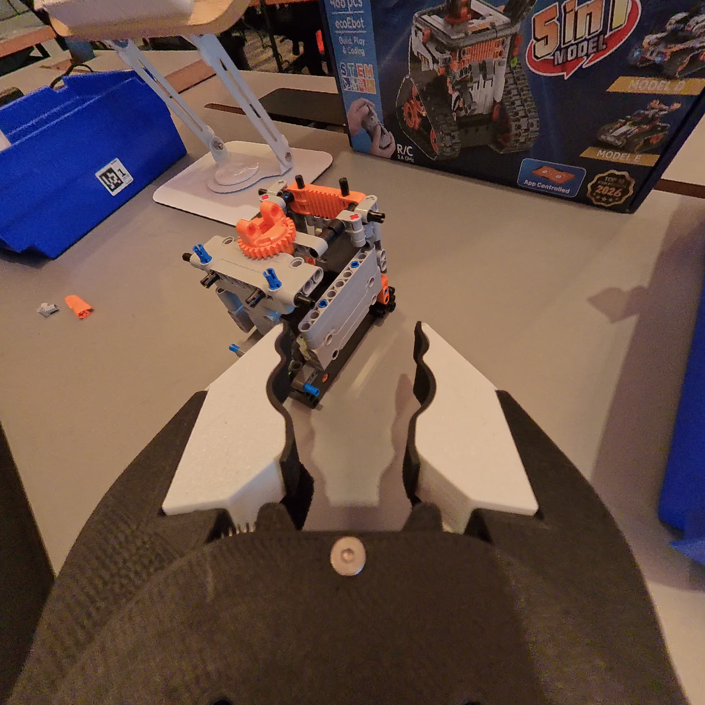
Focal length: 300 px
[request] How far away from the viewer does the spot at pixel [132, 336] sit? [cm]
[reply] 27.3 centimetres
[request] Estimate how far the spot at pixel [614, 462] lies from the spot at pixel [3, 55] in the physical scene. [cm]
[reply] 220.2 centimetres
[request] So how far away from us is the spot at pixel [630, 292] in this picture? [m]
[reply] 0.208 metres
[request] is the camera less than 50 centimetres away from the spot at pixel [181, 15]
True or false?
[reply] true
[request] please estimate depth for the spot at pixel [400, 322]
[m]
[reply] 0.229 metres
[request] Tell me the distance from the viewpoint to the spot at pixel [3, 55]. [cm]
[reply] 117.0 centimetres
